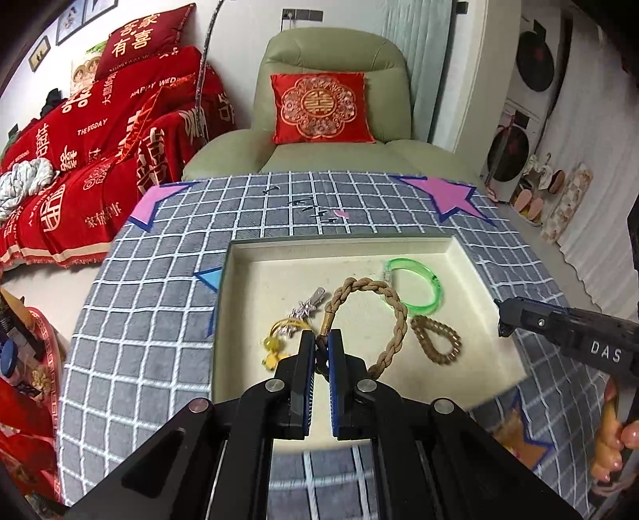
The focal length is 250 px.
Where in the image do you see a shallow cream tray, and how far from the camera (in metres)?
(340,242), 0.283 metres

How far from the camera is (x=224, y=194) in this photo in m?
0.389

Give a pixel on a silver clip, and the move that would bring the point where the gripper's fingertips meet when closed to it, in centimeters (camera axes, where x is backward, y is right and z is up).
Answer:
(306, 308), offset (-10.3, -1.5, 0.2)

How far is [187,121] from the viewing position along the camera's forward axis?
676mm

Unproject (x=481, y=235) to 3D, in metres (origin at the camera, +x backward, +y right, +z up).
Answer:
(-0.368, 0.282, 0.067)

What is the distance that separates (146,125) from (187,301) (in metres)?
0.889

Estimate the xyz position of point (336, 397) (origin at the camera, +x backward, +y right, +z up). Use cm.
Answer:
(-7.5, 0.5, -4.2)

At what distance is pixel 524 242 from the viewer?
0.376 m

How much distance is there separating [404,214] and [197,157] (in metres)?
0.627

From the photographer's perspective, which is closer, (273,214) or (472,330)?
(472,330)

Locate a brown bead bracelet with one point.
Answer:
[437, 344]

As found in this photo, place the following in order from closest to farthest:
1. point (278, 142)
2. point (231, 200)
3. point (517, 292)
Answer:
point (517, 292)
point (231, 200)
point (278, 142)

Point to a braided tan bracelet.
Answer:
[393,312]

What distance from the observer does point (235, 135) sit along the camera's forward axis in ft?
2.425

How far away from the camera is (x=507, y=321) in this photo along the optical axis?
0.144m

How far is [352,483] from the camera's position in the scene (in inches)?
5.49

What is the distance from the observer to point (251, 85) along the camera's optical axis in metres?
1.164

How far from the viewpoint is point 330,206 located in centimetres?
37.4

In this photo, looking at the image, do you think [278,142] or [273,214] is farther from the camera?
[278,142]

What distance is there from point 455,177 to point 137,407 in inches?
35.85

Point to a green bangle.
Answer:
(423,288)

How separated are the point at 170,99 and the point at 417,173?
3.154ft

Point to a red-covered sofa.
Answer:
(100, 140)
